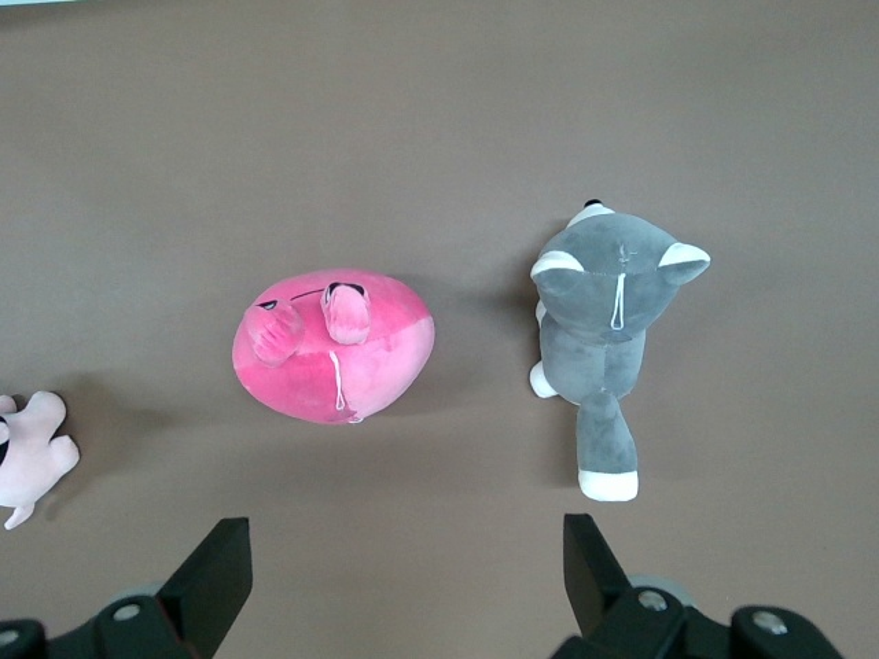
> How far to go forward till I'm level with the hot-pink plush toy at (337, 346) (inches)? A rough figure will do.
Estimated 11 inches.
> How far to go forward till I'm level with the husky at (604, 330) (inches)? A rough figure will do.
Estimated 11 inches.
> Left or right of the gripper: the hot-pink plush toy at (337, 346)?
Easy: left.
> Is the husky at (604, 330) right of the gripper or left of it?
Right, I think.
